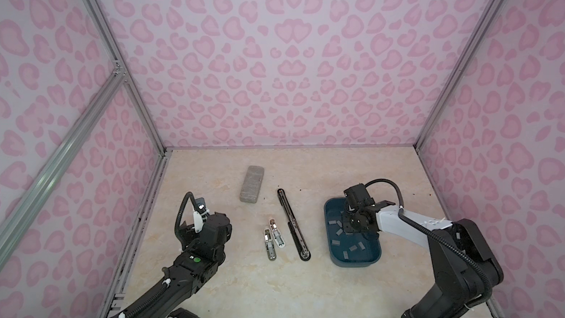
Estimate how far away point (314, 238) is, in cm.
95.2
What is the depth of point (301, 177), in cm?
112.8
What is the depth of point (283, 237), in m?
0.946
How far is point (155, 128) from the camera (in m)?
1.178
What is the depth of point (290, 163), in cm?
117.3
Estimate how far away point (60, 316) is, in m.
0.705
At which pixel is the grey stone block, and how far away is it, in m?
(251, 188), 1.051 m
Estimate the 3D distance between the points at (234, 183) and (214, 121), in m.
0.287
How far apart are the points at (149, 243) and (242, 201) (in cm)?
35.7
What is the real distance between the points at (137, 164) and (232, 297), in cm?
65.2
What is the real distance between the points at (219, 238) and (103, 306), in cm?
53.1
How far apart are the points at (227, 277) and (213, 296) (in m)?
0.068
